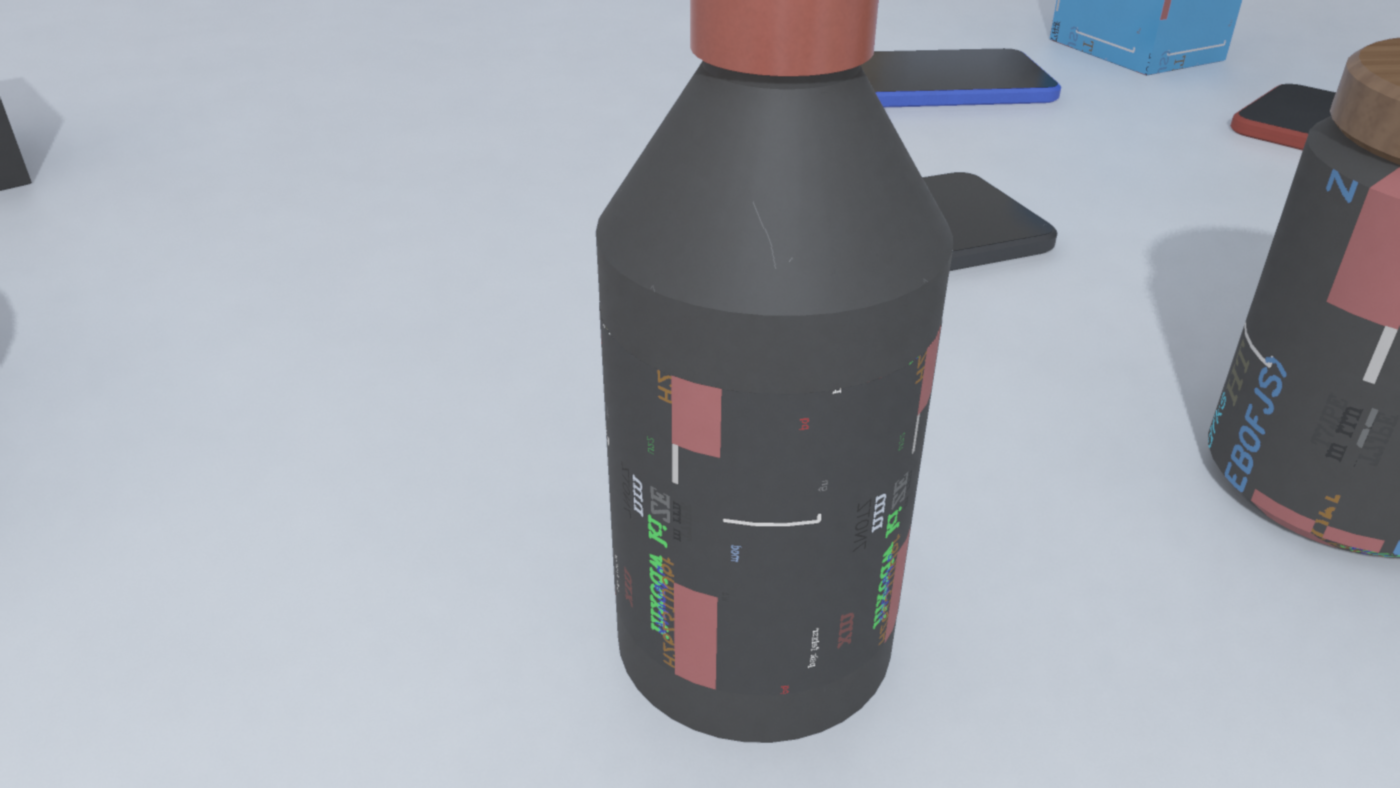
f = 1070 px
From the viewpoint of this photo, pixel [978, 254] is 40.0 cm away.
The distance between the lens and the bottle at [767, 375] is 17.3 cm.
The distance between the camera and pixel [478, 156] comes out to 49.3 cm.
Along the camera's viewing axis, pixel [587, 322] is 36.9 cm out.
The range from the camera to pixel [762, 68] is 16.3 cm.
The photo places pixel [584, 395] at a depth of 33.2 cm.
